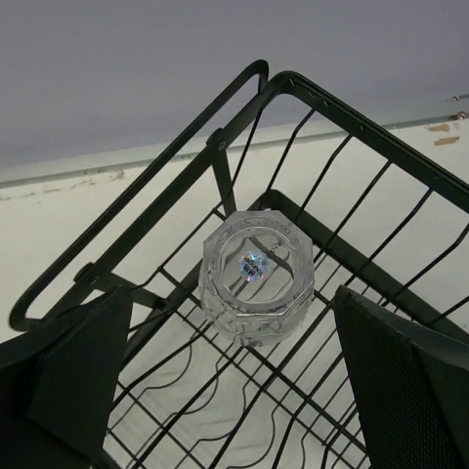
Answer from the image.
**For alignment with the small shiny sticker at <255, 263>, would you move the gripper left or right? Tell me briefly.**
I'd say right.

**lateral offset of the dish rack at <202, 401> from the gripper fingers? Tell me briefly.**
Probably 1.1 inches left.

**In this picture, how far from the camera is the dish rack at <202, 401>? Tell me briefly.**
It's roughly 14.7 inches from the lens.

**How much further along its pointing direction must the tool tip go to reach the level of the small shiny sticker at <255, 263>? Tell me briefly.**
Around 0.5 inches to go.

